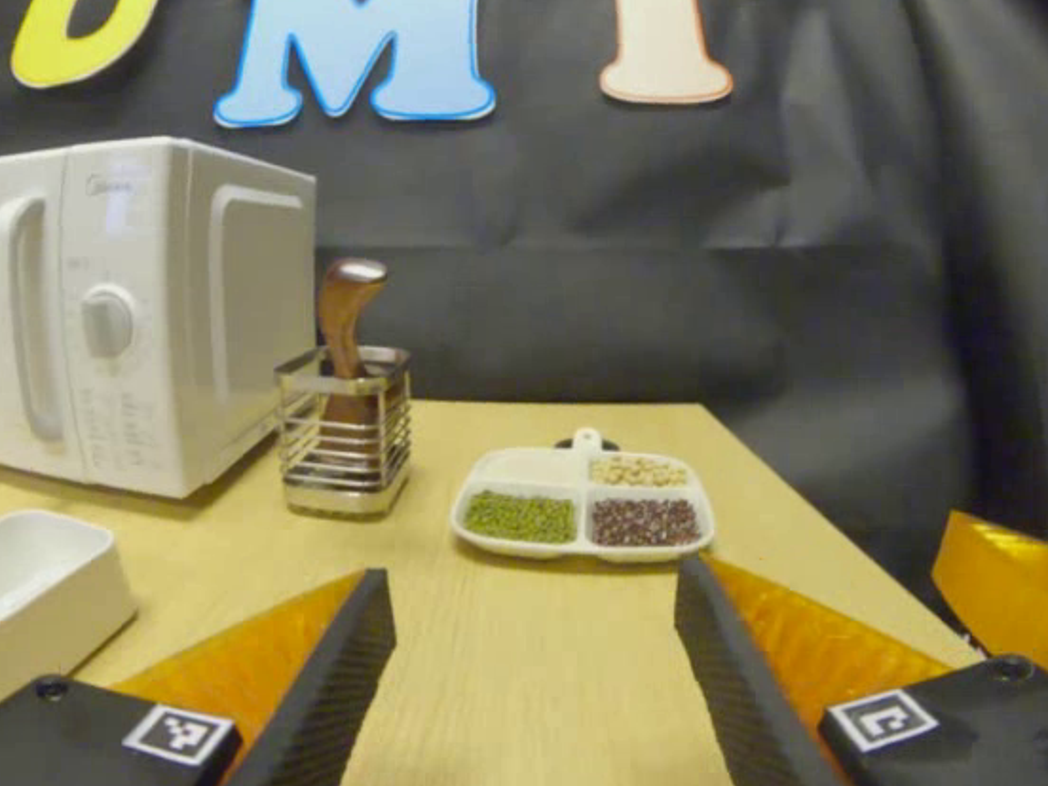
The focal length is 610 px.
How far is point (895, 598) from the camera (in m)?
0.259
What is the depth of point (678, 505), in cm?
38.1
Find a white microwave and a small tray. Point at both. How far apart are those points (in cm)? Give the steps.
White microwave: pixel (73, 285), depth ≈ 31.5 cm
Small tray: pixel (511, 469), depth ≈ 44.6 cm
Difference in the image plane ≈ 32.2 cm
Depth difference = 44.6 - 31.5 = 13.1 cm
Straight-line distance = √(difference in the image plane² + depth difference²) = √(32.2² + 13.1²) = 34.8 cm
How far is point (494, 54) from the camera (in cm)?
69.9
